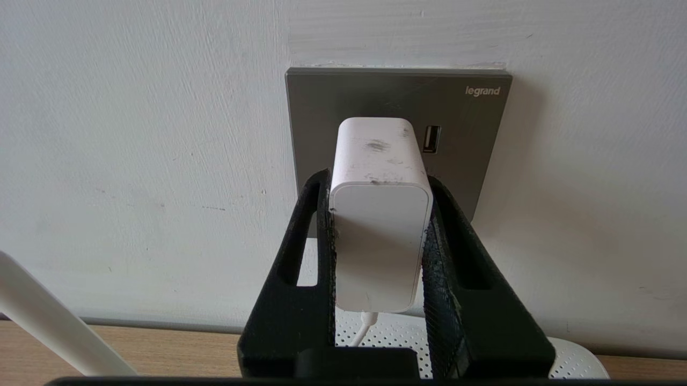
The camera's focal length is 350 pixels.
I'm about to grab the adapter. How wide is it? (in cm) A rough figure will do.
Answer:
3 cm
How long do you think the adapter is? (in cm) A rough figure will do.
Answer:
7 cm
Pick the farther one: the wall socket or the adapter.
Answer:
The wall socket
